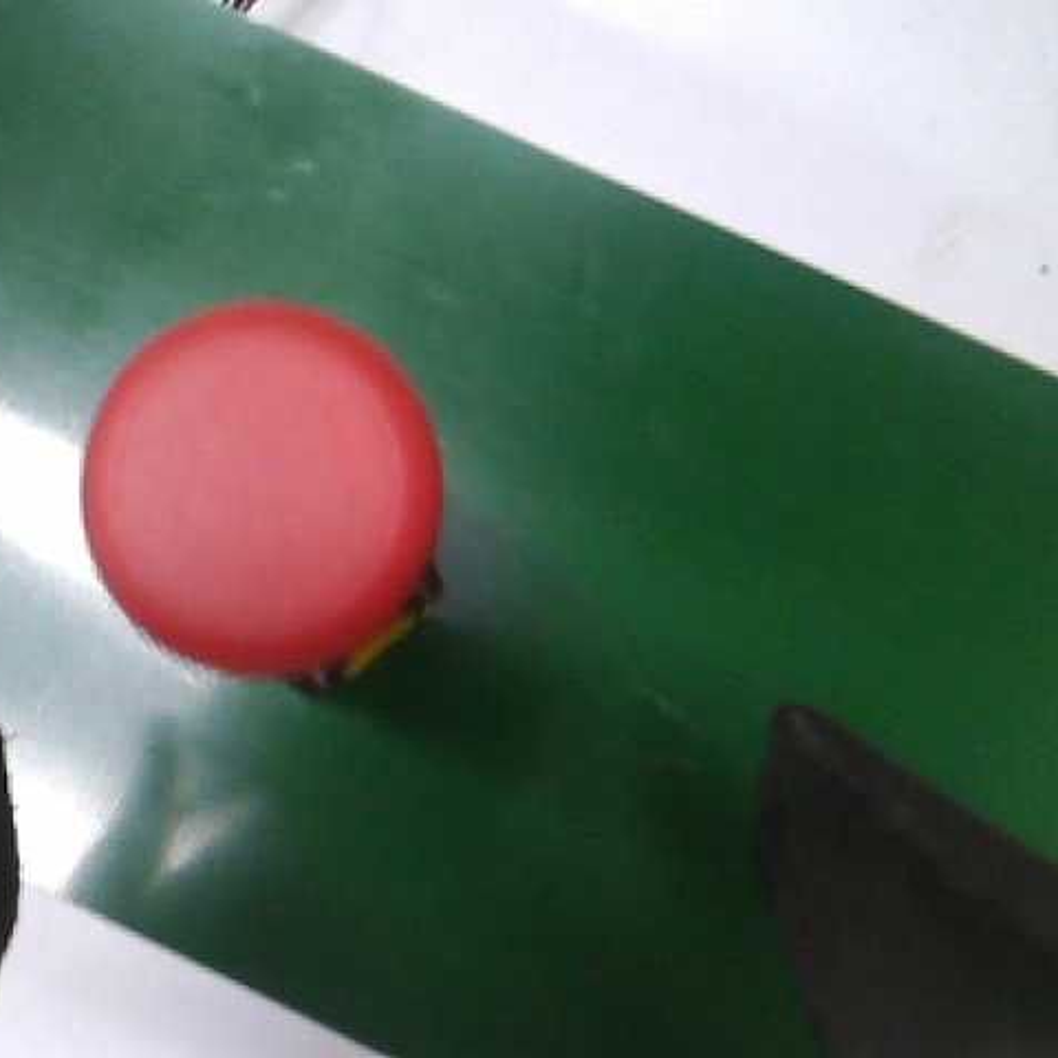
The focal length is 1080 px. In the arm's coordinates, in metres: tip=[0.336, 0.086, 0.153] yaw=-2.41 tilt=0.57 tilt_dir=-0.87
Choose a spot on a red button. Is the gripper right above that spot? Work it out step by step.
Red button: pixel (265, 479)
Going straight down, the gripper lands at: (401, 778)
Error right in the picture ≈ -0.011 m
Error up in the picture ≈ 0.026 m
Picture right, in the arm's axes = (cos(yaw), sin(yaw)) = (cos(-2.41), sin(-2.41)) = (-0.744, -0.668)
Picture up, in the arm's axes = (-sin(yaw), cos(yaw)) = (0.668, -0.744)
Move = error right × picture right + error up × picture up = -0.011 × (-0.744, -0.668) + 0.026 × (0.668, -0.744) = (0.026, -0.012) m
Goal = tip + move = (0.336, 0.086) + (0.026, -0.012) = (0.362, 0.074) m
Length of the move = √(0.026² + (-0.012)²) = 0.029 m
Lined up (within 0.02 m)? 0.029 ≥ 0.02, so no
